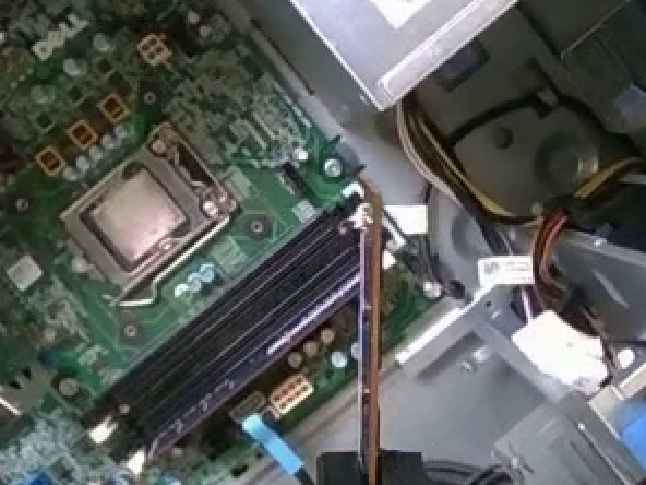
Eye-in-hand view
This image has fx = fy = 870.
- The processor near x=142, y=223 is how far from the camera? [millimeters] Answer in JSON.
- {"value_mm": 385}
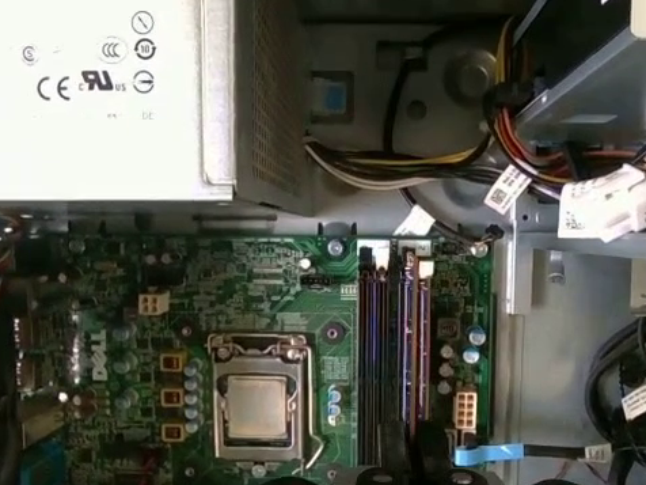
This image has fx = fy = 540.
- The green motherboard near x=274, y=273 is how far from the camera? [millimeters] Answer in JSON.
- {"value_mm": 275}
